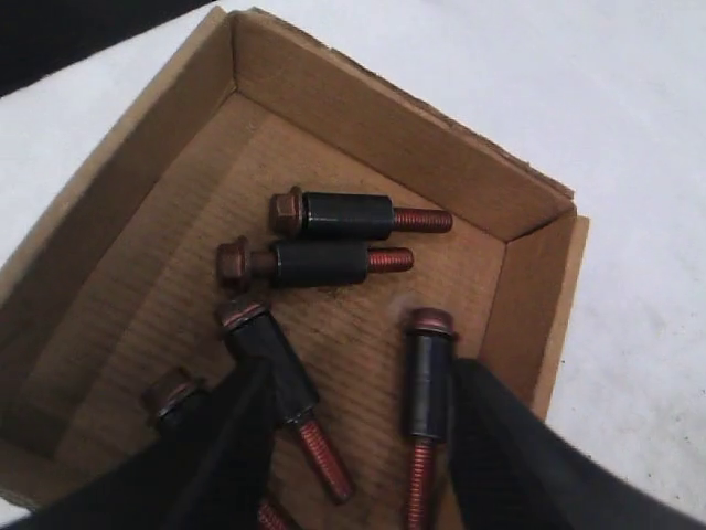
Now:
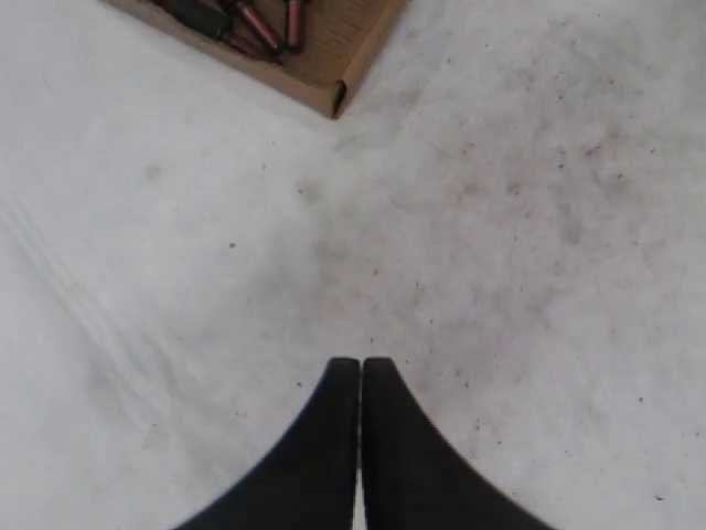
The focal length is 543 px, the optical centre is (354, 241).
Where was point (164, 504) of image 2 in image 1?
out of view
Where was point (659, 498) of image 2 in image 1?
out of view
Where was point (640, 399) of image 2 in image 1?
out of view
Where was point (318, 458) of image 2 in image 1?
on the gripper
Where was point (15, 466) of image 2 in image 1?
out of view
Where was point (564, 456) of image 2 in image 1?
out of view
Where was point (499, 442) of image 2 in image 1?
out of view
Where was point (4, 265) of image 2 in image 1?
out of view
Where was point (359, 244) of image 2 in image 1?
out of view
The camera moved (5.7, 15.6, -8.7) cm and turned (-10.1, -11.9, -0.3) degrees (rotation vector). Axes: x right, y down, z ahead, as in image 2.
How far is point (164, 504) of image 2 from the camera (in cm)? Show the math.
Same point in image 1: out of view, so can't triangulate
Depth ≈ 23.4 cm
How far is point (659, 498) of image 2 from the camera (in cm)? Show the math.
Same point in image 1: out of view, so can't triangulate
Depth ≈ 25.5 cm
